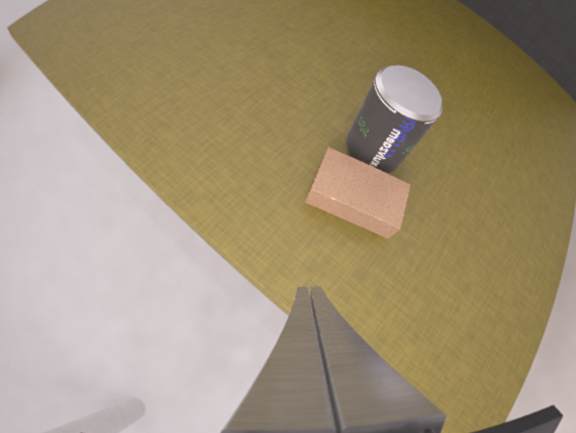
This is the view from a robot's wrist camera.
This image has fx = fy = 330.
Report the distance the can at column 393, row 117 lies ahead of the fingertips along the gripper's heading. (in cm)
Answer: 15.4 centimetres forward.
Sideways distance, fingertips to the box at column 359, row 193 (cm)?
Answer: 6.3 centimetres right, more or less.
The gripper tips — how far from the spot at column 264, row 246 (cm)?
Answer: 17.2 centimetres from the fingertips.
The spot at column 262, row 229, left of the hand or right of it?
Answer: The spot at column 262, row 229? left.
In this image, how far are the gripper's fingertips from the spot at column 425, row 275 (cm)?
Answer: Distance is 23.1 centimetres.
How far is the can at column 393, row 117 from the tool's pointing line, up or down, in the wrist camera image (cm)?
Answer: 10.3 centimetres up relative to the gripper axis.
Relative to the hand, does the can at column 393, row 117 fall on the left or right?
Answer: right
